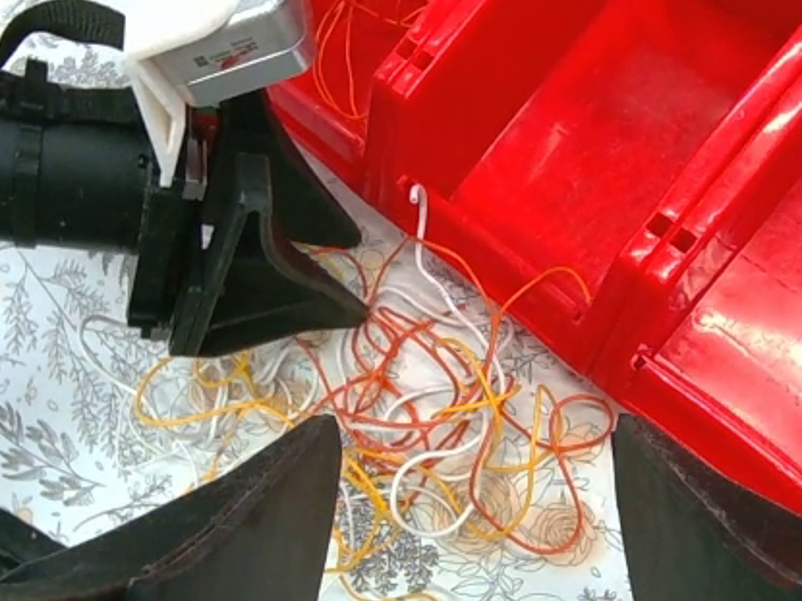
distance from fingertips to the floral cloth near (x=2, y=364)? 0.385 m.
